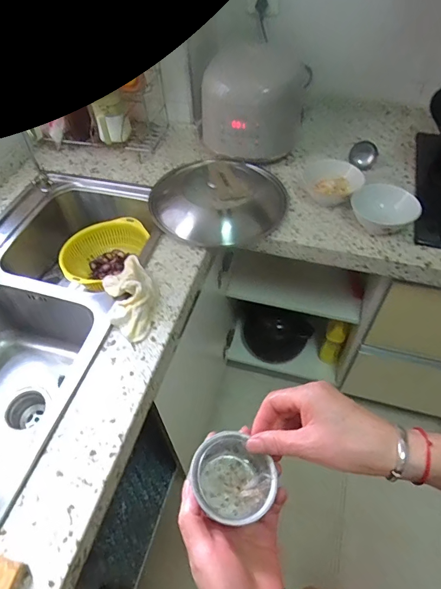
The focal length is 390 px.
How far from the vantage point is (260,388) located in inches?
55.96

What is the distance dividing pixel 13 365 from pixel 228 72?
0.850 metres

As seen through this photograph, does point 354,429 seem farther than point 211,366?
No

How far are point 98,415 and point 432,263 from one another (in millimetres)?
683

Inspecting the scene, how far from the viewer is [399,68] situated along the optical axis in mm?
1121

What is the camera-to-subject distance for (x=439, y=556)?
43.82 inches

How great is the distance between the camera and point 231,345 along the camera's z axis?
53.33 inches

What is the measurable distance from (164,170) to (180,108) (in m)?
0.174

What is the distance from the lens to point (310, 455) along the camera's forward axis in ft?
1.041

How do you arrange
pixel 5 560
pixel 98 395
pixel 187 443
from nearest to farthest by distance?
pixel 5 560, pixel 98 395, pixel 187 443

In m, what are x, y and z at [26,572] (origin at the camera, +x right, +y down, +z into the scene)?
(-0.241, 0.345, 0.481)

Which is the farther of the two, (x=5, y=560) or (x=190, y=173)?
(x=190, y=173)

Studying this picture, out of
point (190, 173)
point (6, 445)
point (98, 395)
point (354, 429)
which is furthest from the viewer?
point (190, 173)

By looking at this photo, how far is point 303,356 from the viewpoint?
53.82 inches

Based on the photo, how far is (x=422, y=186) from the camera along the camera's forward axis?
992mm

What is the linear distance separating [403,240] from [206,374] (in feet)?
2.757

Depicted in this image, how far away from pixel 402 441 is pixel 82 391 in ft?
1.624

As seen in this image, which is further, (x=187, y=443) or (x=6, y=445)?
(x=187, y=443)

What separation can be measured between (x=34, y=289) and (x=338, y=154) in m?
0.800

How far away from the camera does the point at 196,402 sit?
1388 millimetres

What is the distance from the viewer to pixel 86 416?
23.85 inches

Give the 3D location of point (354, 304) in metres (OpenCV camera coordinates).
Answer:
(0.382, 0.029, 1.106)

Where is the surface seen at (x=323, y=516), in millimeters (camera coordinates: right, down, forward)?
(336, 721, 1260)
